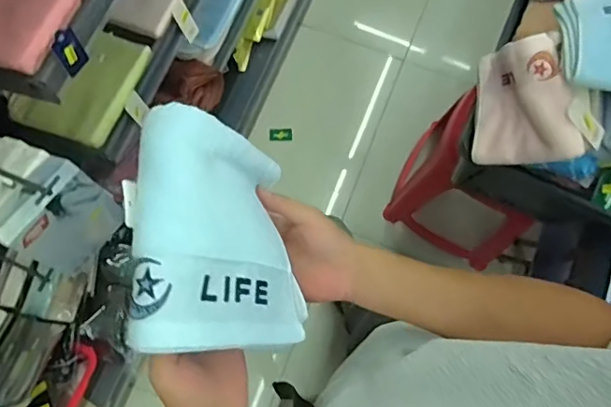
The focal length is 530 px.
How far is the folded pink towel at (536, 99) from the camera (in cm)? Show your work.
Edge pixels: (532, 35), (532, 164)
Real span ≈ 19.7 cm
Span in pixels = 164 - 35 = 129 px
Depth = focal length * real span / span in pixels = 530 * 19.7 / 129 = 80.9 cm
